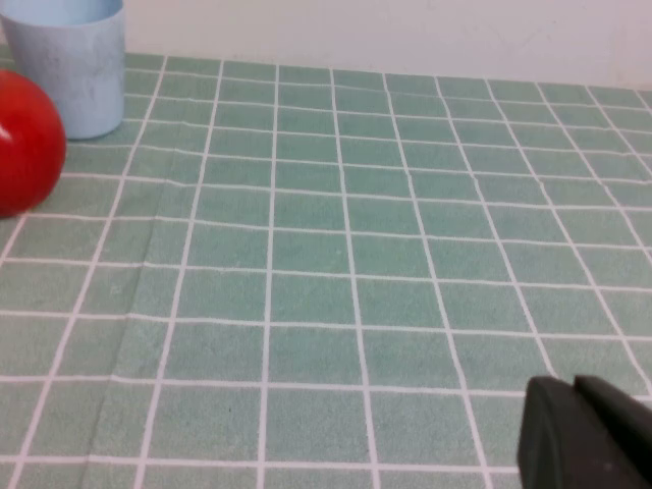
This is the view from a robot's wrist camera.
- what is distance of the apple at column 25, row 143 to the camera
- Approximately 32.8 cm.
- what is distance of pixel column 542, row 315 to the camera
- Approximately 35.2 cm.
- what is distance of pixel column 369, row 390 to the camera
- Approximately 29.8 cm.
